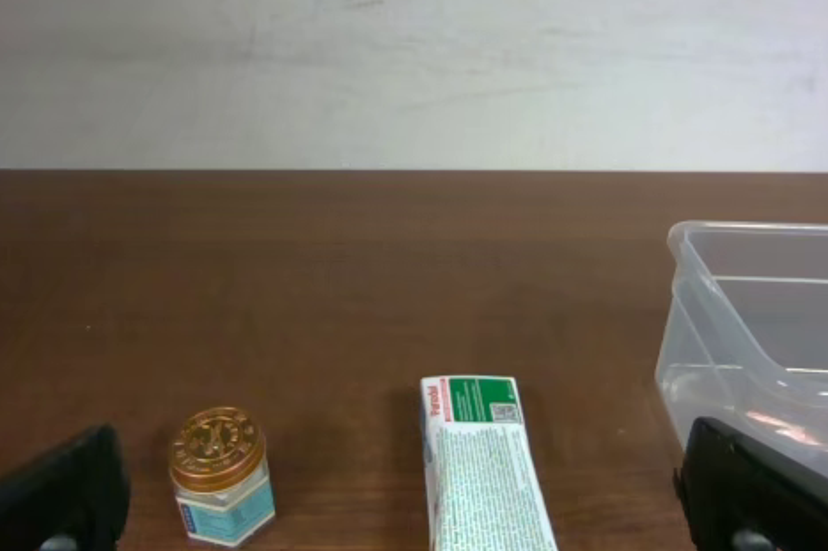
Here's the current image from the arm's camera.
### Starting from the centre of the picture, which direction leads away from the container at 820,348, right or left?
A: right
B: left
B

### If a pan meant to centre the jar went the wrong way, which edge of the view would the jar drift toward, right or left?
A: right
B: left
B

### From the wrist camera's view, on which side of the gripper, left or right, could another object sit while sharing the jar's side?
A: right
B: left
B

